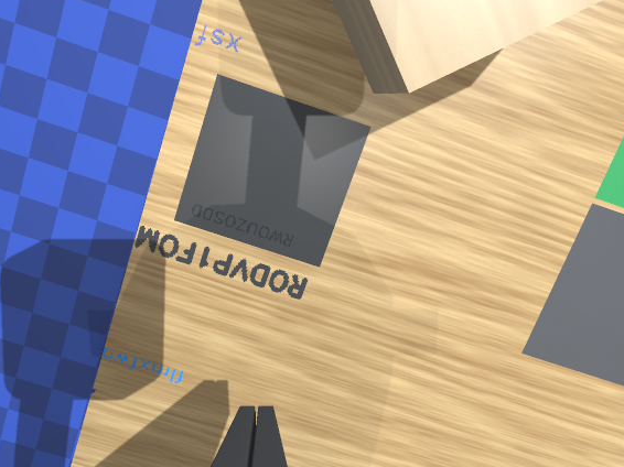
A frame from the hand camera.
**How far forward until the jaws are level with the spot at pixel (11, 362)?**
45 millimeters

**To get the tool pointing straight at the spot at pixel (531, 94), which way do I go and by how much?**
right by 78 millimeters, up by 75 millimeters

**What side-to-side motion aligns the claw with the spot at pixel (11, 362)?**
left by 85 millimeters

